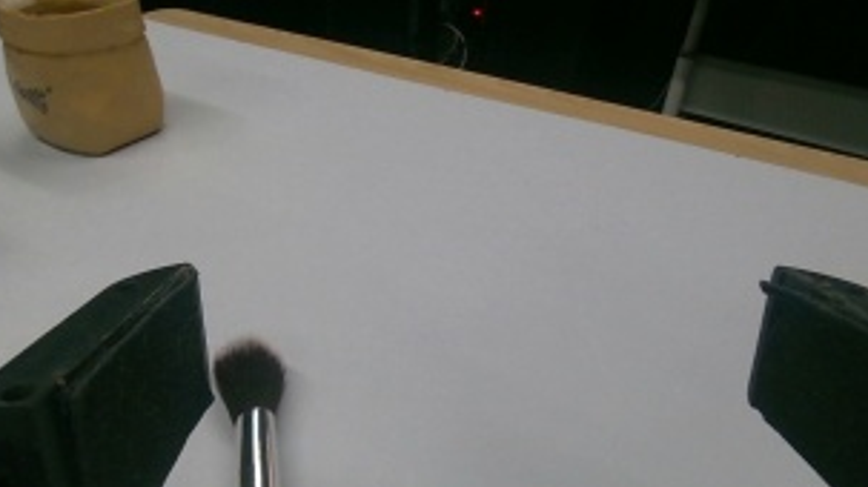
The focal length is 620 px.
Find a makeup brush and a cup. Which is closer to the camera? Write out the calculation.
Makeup brush: at (250, 376), depth ≈ 19.9 cm
Cup: at (78, 50), depth ≈ 31.9 cm
Depths: 19.9 < 31.9
Closer: makeup brush
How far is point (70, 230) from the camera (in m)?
0.29
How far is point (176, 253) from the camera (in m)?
0.28
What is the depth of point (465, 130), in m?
0.40
